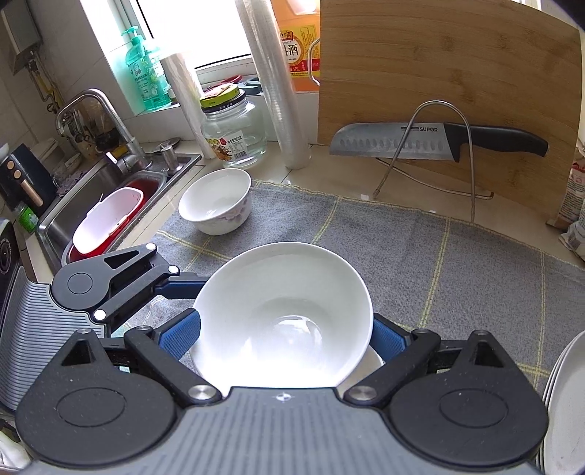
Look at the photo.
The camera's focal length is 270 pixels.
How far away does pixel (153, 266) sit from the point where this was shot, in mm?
174 mm
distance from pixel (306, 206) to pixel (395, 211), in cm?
12.2 cm
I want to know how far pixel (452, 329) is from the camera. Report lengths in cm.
22.5 cm
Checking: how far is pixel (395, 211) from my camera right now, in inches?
13.2 in
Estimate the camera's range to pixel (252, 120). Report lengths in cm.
43.7 cm
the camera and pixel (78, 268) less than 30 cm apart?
yes
